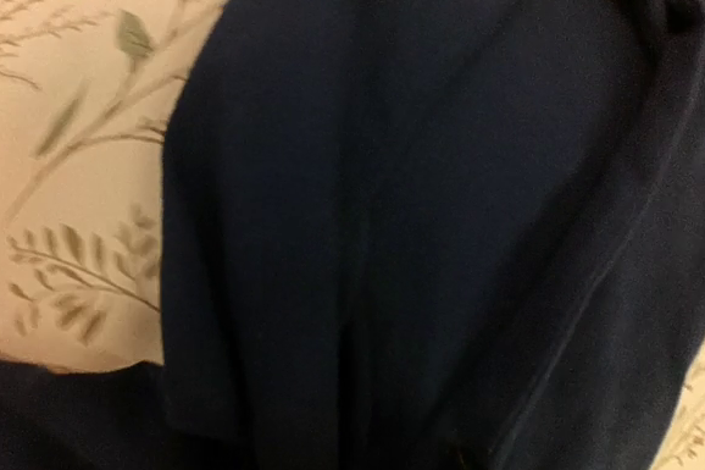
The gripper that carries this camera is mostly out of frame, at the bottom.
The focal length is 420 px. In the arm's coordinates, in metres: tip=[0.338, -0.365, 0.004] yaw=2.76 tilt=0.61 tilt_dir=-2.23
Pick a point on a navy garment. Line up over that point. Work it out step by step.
Navy garment: pixel (453, 187)
Spot straight below the gripper: (355, 463)
Gap right in the image ≈ 0.028 m
Gap up in the image ≈ 0.073 m
Image right, in the arm's axes = (cos(yaw), sin(yaw)) = (cos(2.76), sin(2.76)) = (-0.928, 0.372)
Image up, in the arm's axes = (-sin(yaw), cos(yaw)) = (-0.372, -0.928)
Move = gap right * image right + gap up * image up = 0.028 * (-0.928, 0.372) + 0.073 * (-0.372, -0.928) = (-0.053, -0.057) m
Goal = tip + move = (0.338, -0.365) + (-0.053, -0.057) = (0.285, -0.422) m
Length of the move = sqrt((-0.053)^2 + (-0.057)^2) = 0.078 m
Already lined up (within 0.02 m)? 0.078 >= 0.02, so no
